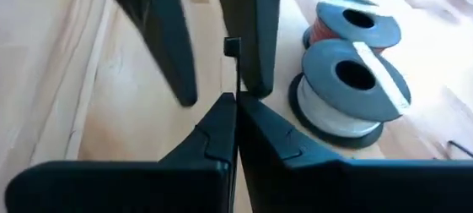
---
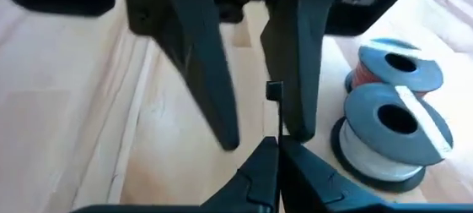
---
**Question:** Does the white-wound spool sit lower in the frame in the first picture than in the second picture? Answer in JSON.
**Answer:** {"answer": "no"}

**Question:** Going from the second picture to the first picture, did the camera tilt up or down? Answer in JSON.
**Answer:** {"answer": "down"}

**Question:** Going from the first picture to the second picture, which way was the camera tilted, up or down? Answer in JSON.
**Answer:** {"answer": "up"}

